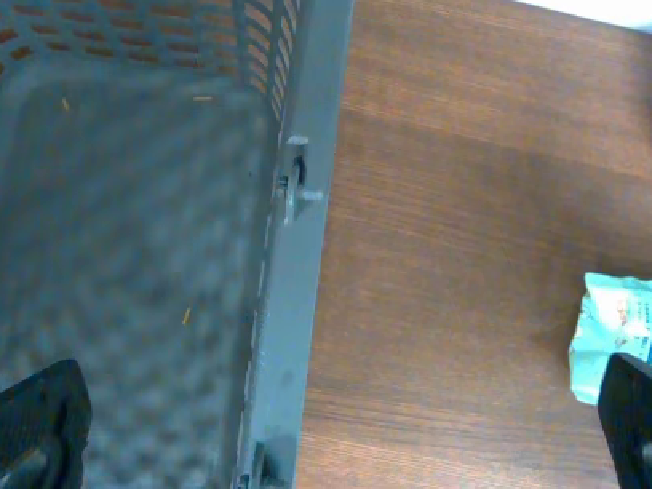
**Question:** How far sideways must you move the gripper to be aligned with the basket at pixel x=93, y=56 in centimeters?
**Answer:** left: 21.5 cm

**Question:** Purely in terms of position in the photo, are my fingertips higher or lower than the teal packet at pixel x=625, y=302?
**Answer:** lower

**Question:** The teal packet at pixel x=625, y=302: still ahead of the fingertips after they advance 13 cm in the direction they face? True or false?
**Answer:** true

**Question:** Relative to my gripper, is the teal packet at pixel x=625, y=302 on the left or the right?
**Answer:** right

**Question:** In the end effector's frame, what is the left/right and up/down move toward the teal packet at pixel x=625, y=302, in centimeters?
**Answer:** right: 23.5 cm, down: 19.7 cm

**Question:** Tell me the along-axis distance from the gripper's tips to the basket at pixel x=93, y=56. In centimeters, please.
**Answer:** 37.3 cm

